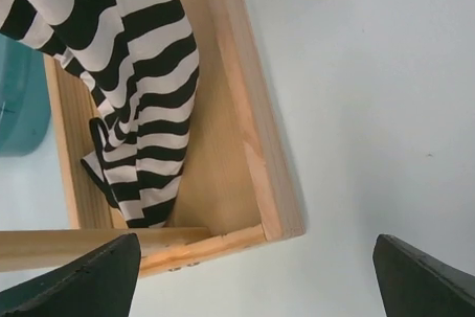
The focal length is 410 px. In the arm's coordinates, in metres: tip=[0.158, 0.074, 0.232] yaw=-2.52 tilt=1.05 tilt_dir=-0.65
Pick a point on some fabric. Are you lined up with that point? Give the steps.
Fabric: pixel (97, 5)
Spot straight below the gripper: (379, 235)
Gap right in the picture ≈ -0.097 m
Gap up in the picture ≈ 0.121 m
Picture right, in the arm's axes = (cos(yaw), sin(yaw)) = (cos(-2.52), sin(-2.52)) = (-0.813, -0.582)
Picture up, in the arm's axes = (-sin(yaw), cos(yaw)) = (0.582, -0.813)
Move = gap right × picture right + gap up × picture up = -0.097 × (-0.813, -0.582) + 0.121 × (0.582, -0.813) = (0.149, -0.042) m
New position = tip + move = (0.158, 0.074) + (0.149, -0.042) = (0.307, 0.032) m
Distance to move = √(0.149² + (-0.042)²) = 0.155 m
Lined up (within 0.02 m)? 0.155 ≥ 0.02, so no
